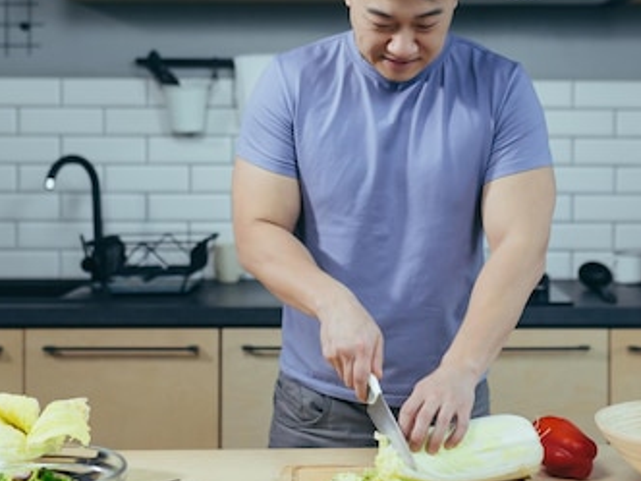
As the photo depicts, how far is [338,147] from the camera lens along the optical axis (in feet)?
7.35

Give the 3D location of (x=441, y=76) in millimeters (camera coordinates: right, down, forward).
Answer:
(216, -294, 2268)

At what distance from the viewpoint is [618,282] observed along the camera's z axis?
3.88 m

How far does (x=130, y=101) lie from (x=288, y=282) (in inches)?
82.4

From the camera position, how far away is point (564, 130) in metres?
3.98

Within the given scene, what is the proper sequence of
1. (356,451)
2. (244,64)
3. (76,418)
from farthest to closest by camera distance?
(244,64)
(356,451)
(76,418)

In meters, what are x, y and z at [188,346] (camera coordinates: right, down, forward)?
(-0.34, 0.28, 3.34)

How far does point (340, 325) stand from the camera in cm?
187

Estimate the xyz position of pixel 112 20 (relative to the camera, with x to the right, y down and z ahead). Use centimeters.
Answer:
(-65, -69, 403)

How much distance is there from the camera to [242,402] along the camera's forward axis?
3362 millimetres

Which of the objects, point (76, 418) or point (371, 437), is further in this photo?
point (371, 437)

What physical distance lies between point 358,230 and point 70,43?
2.06 metres

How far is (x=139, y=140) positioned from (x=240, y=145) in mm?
1788

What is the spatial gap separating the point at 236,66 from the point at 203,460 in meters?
2.08

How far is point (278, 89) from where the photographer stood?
7.37 feet

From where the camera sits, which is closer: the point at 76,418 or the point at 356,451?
the point at 76,418

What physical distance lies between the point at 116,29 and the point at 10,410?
2.48 m

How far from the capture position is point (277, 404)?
2449mm

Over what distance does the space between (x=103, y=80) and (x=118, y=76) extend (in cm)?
6

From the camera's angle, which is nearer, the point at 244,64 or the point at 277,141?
the point at 277,141

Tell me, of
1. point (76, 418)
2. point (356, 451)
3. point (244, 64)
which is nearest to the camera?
point (76, 418)

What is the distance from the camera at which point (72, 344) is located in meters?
3.35

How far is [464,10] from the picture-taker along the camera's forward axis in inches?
157
